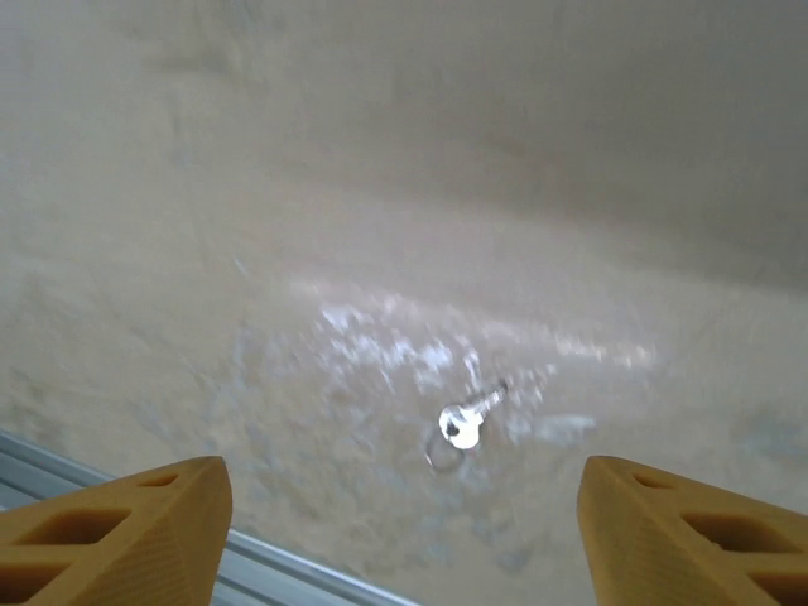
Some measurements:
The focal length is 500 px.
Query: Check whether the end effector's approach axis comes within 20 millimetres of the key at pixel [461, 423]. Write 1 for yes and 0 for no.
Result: 0
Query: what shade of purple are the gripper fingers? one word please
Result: orange
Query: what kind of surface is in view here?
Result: a worn, scuffed beige surface
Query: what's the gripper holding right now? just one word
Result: nothing
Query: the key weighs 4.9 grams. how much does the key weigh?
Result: the key weighs 4.9 grams.
